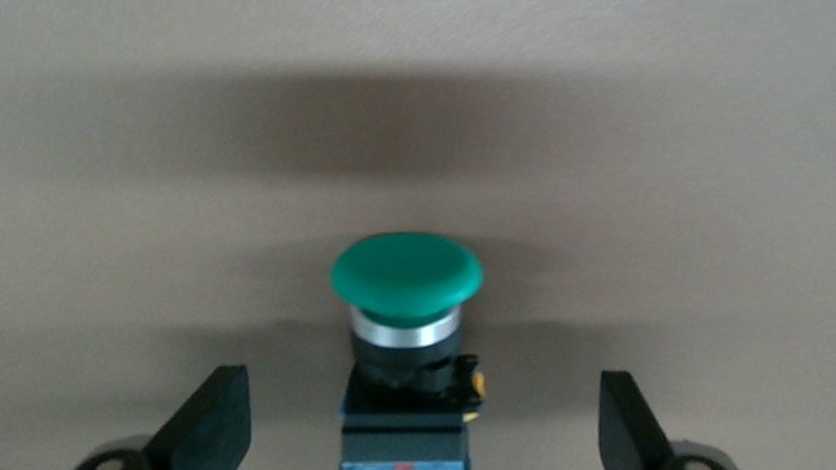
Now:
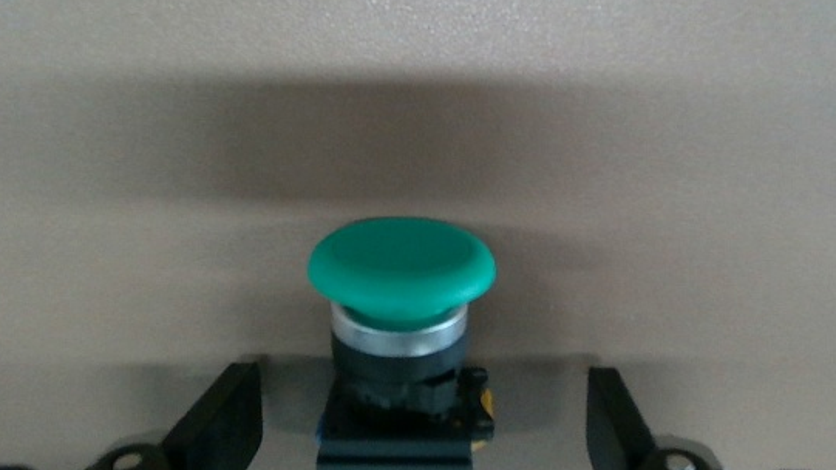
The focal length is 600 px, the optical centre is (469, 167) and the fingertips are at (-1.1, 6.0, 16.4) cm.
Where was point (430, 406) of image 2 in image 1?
[431, 386]
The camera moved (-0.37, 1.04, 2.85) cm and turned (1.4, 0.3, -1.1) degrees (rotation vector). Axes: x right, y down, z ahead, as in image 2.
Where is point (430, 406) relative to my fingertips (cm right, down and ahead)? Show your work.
In image 1: (431, 386)
Lens distortion: small
Corrected for the turn = (431, 386) rotated by (-1.4, -0.3, 1.1) degrees = (423, 402)
Shift in x = 423 - 430 = -7 px, too small to triangulate
Depth by eye ~ 12.2 cm
Right of the camera = (x - centre x) * depth / focal length = (430 - 469) * 12.2 / 600 = -0.8 cm
Down from the camera = (y - centre y) * depth / focal length = (406 - 167) * 12.2 / 600 = 4.9 cm
Offset = (right, down, depth) - fingertips = (-0.8, 4.9, 12.2) - (-1.1, 6.0, 16.4) = (0.3, -1.1, -4.2) cm
Between the fingers? maybe
